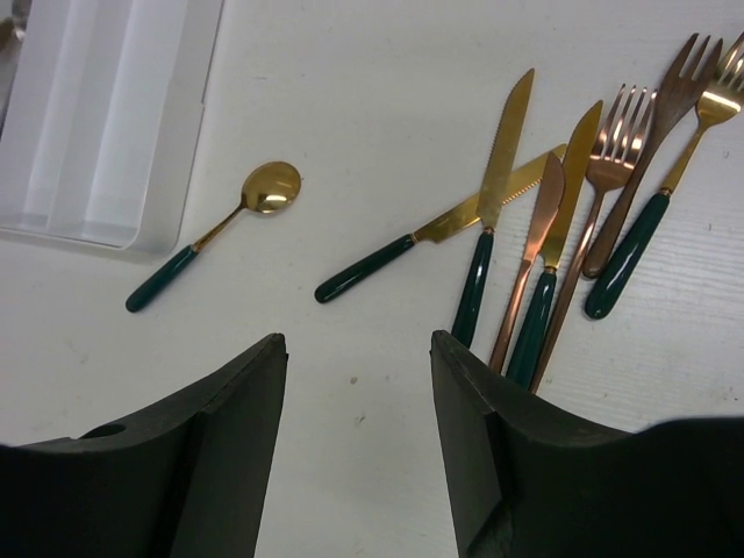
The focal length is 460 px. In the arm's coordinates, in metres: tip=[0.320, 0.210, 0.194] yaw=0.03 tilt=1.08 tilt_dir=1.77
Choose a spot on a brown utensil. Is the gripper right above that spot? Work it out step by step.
Brown utensil: pixel (680, 90)
Where the gripper would land: (445, 352)
Gap right in the image ≈ 0.152 m
Gap up in the image ≈ 0.154 m
Image right, in the arm's axes = (cos(yaw), sin(yaw)) = (cos(0.03), sin(0.03)) = (1.000, 0.030)
Image up, in the arm's axes = (-sin(yaw), cos(yaw)) = (-0.030, 1.000)
Move = gap right × image right + gap up × image up = 0.152 × (1.000, 0.030) + 0.154 × (-0.030, 1.000) = (0.147, 0.159) m
Target = tip + move = (0.320, 0.210) + (0.147, 0.159) = (0.467, 0.369) m
Distance to move = √(0.147² + 0.159²) = 0.217 m
Lined up (within 0.02 m)? 0.217 ≥ 0.02, so no
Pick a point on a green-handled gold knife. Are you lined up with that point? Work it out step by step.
Green-handled gold knife: pixel (494, 185)
Where the gripper would land: (445, 352)
Gap right in the image ≈ 0.039 m
Gap up in the image ≈ 0.109 m
Image right, in the arm's axes = (cos(yaw), sin(yaw)) = (cos(0.03), sin(0.03)) = (1.000, 0.030)
Image up, in the arm's axes = (-sin(yaw), cos(yaw)) = (-0.030, 1.000)
Move = gap right × image right + gap up × image up = 0.039 × (1.000, 0.030) + 0.109 × (-0.030, 1.000) = (0.036, 0.110) m
Target = tip + move = (0.320, 0.210) + (0.036, 0.110) = (0.356, 0.320) m
Distance to move = √(0.036² + 0.110²) = 0.116 m
Lined up (within 0.02 m)? 0.116 ≥ 0.02, so no
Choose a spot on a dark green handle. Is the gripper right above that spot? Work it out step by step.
Dark green handle: pixel (610, 284)
Where the gripper would land: (445, 352)
Gap right in the image ≈ 0.103 m
Gap up in the image ≈ 0.038 m
Image right, in the arm's axes = (cos(yaw), sin(yaw)) = (cos(0.03), sin(0.03)) = (1.000, 0.030)
Image up, in the arm's axes = (-sin(yaw), cos(yaw)) = (-0.030, 1.000)
Move = gap right × image right + gap up × image up = 0.103 × (1.000, 0.030) + 0.038 × (-0.030, 1.000) = (0.102, 0.041) m
Target = tip + move = (0.320, 0.210) + (0.102, 0.041) = (0.422, 0.251) m
Distance to move = √(0.102² + 0.041²) = 0.110 m
Lined up (within 0.02 m)? 0.110 ≥ 0.02, so no
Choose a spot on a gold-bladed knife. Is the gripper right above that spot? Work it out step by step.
Gold-bladed knife: pixel (456, 220)
Where the gripper would land: (445, 352)
Gap right in the image ≈ 0.013 m
Gap up in the image ≈ 0.088 m
Image right, in the arm's axes = (cos(yaw), sin(yaw)) = (cos(0.03), sin(0.03)) = (1.000, 0.030)
Image up, in the arm's axes = (-sin(yaw), cos(yaw)) = (-0.030, 1.000)
Move = gap right × image right + gap up × image up = 0.013 × (1.000, 0.030) + 0.088 × (-0.030, 1.000) = (0.010, 0.088) m
Target = tip + move = (0.320, 0.210) + (0.010, 0.088) = (0.330, 0.298) m
Distance to move = √(0.010² + 0.088²) = 0.089 m
Lined up (within 0.02 m)? 0.089 ≥ 0.02, so no
